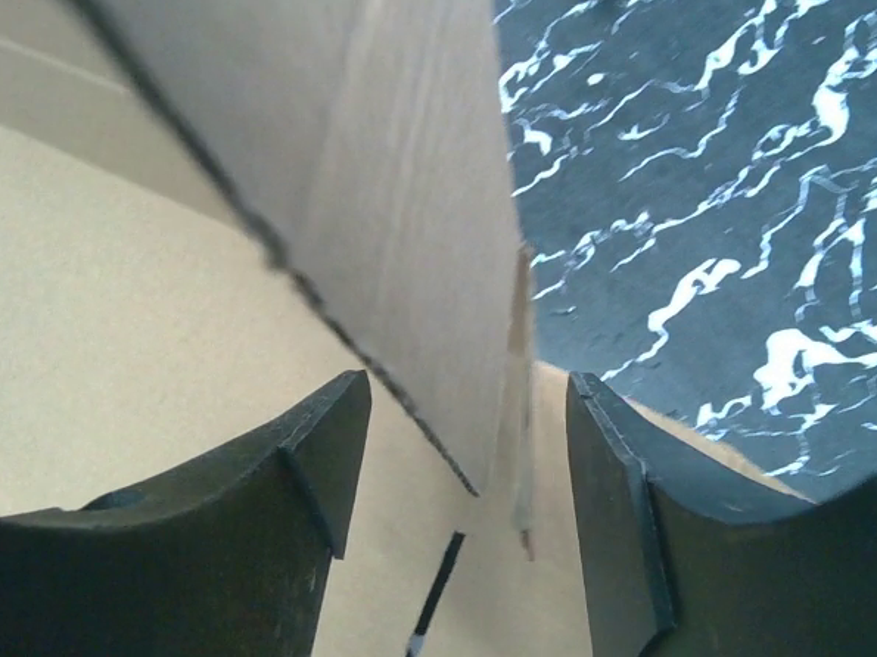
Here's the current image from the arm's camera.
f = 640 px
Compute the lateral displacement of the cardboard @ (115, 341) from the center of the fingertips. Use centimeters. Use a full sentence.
The left-right offset of the cardboard @ (115, 341) with respect to the end effector is 15.6 cm left.

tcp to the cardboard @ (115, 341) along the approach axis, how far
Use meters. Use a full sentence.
The gripper's remaining advance to be level with the cardboard @ (115, 341) is 0.086 m.

